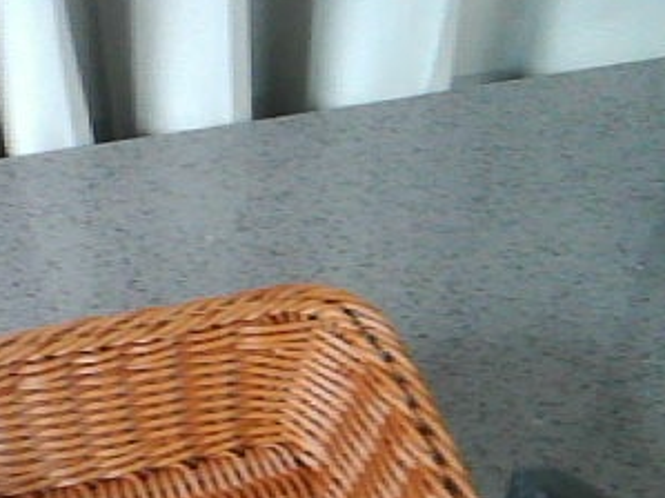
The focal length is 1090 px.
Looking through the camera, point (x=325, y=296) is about forty-three centimetres away.
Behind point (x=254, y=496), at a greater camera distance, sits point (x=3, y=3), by twelve centimetres.
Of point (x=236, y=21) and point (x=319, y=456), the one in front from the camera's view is point (x=319, y=456).
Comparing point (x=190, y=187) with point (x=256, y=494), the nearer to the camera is point (x=256, y=494).
